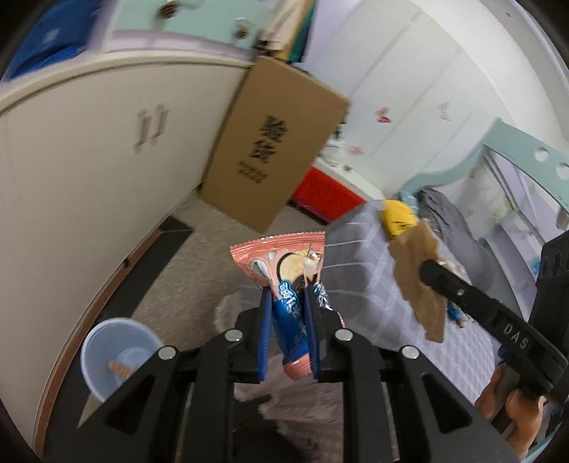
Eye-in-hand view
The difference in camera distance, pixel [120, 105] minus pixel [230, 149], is -65.5 cm.
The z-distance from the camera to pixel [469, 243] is 110.4 cm.
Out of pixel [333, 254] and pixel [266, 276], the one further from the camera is pixel [333, 254].
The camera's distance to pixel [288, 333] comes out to 10.6 cm.
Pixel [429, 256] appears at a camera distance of 12.9 cm.
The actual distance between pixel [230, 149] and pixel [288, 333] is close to 99.2 cm.
